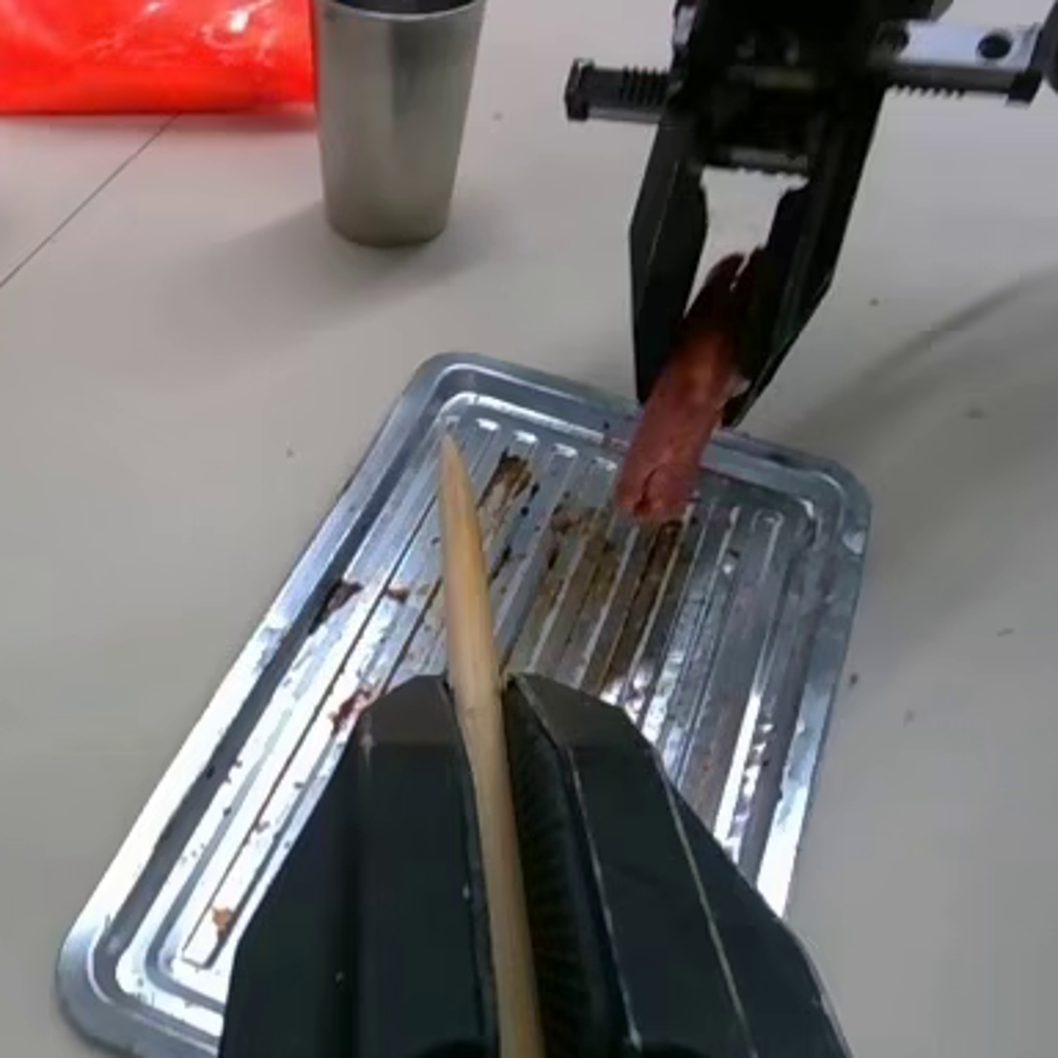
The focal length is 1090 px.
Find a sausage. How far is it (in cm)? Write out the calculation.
Pixel: (698, 378)
Endpoints: (639, 517), (752, 260)
Apparent size = sqrt((752 - 639)**2 + (517 - 260)**2) = 281 px
Physical size ~ 7.2 cm
Depth = focal length * physical size / apparent size = 1090 * 7.2 / 281 = 27.9 cm
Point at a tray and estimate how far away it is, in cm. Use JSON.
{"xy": [706, 624], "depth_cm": 28.7}
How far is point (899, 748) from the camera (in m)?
0.270
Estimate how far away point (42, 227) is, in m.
0.391
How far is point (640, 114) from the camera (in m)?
0.270
